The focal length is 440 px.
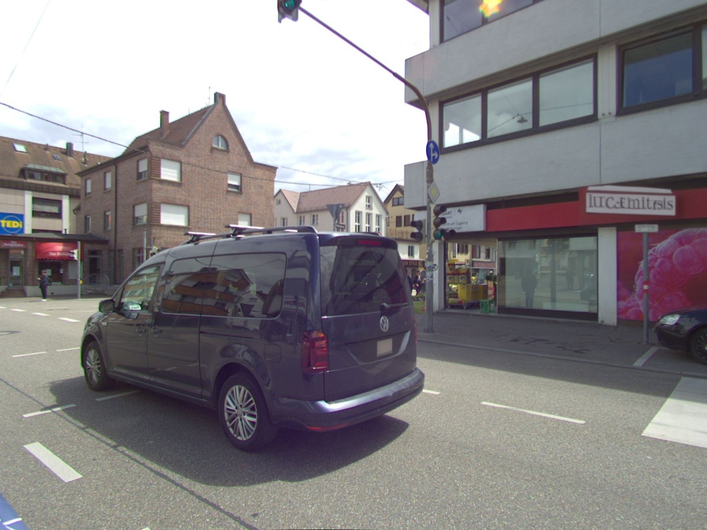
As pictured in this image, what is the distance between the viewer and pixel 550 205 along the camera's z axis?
12.5m

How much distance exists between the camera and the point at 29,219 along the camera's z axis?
4086cm

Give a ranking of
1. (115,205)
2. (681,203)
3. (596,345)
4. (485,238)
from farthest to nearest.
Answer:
(115,205) → (485,238) → (681,203) → (596,345)

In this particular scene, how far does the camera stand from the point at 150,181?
92.2 feet

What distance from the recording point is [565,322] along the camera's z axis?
1244 cm

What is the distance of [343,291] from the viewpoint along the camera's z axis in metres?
3.39

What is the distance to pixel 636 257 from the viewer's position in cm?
1147

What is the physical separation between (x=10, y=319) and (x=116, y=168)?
2049cm

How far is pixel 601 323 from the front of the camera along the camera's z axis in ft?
39.2

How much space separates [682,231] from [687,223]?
19cm

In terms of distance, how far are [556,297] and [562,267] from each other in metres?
0.84

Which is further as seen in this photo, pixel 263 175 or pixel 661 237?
pixel 263 175

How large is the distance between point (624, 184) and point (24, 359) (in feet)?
44.9

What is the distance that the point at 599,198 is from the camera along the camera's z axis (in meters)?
11.6

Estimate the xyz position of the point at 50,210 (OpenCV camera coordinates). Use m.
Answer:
(-30.51, -5.33, 42.59)

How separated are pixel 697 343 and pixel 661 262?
4182 mm

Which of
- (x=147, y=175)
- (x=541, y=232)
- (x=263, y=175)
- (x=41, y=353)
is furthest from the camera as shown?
(x=263, y=175)

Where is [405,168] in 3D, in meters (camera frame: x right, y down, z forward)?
(1.80, -3.24, 15.46)

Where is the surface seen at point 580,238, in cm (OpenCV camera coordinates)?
(713, -82, 1436)

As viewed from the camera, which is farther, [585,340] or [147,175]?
[147,175]

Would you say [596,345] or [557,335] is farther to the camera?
[557,335]

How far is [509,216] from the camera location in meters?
13.3

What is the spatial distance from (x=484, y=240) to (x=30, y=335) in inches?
532
